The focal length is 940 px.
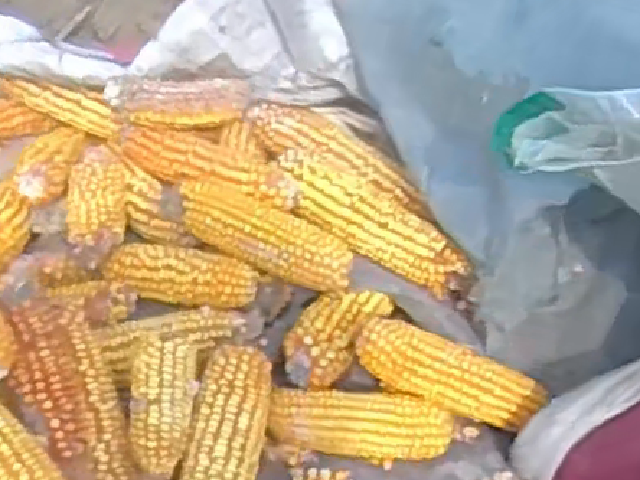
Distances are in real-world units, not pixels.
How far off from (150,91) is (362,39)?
17.6 centimetres

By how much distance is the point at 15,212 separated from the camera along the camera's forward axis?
74.3cm

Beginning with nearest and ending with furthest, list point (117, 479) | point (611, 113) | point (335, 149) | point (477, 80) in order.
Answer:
point (611, 113) < point (117, 479) < point (477, 80) < point (335, 149)

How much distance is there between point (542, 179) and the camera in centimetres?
65.5

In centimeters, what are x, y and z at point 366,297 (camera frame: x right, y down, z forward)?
(3.6, 4.5, 74.2)

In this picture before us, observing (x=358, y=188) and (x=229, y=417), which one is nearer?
(x=229, y=417)

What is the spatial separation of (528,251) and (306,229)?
0.561 ft

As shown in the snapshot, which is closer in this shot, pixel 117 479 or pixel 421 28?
pixel 117 479

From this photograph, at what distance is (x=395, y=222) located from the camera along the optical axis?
2.401ft

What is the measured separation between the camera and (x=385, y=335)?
673 millimetres

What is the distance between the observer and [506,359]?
2.500ft

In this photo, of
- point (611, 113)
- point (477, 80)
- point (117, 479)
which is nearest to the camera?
point (611, 113)

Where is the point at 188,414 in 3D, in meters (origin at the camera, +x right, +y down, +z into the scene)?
(-0.092, 0.122, 0.655)

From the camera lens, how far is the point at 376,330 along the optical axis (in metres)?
0.677

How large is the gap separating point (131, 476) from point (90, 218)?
213mm

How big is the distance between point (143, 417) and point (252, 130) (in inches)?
11.82

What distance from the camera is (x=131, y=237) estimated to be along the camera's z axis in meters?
0.772

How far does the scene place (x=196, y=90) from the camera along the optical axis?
809mm

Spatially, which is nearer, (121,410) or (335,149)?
(121,410)

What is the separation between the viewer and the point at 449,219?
0.710 meters

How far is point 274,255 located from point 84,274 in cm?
16.8

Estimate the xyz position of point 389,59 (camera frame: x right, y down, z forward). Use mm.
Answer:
(54, -140, 735)

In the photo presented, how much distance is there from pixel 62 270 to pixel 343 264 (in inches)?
9.21
